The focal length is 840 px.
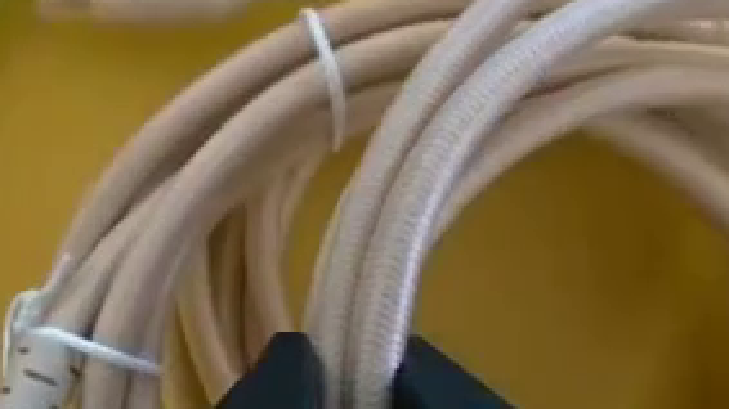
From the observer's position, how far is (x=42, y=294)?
0.126m

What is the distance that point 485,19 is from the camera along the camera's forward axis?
111 millimetres

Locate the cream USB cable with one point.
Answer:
[596, 219]

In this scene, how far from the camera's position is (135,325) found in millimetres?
121

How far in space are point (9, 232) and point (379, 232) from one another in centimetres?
8.7

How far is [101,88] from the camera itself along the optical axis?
16.3 centimetres

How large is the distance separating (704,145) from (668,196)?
41 mm

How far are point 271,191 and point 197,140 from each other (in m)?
0.015

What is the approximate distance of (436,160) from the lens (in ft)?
0.342

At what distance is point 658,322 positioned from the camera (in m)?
0.178

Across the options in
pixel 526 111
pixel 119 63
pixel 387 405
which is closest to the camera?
pixel 387 405

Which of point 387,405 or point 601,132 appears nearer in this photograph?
point 387,405

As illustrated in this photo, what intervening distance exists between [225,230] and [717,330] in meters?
0.107

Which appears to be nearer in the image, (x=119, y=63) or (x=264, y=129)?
(x=264, y=129)

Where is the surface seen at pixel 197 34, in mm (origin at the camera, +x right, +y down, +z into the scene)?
(-35, -35, 169)

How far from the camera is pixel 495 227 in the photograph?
174 millimetres

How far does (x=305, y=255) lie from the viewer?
158mm

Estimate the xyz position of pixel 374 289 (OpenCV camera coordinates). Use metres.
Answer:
(0.001, 0.010, 0.100)
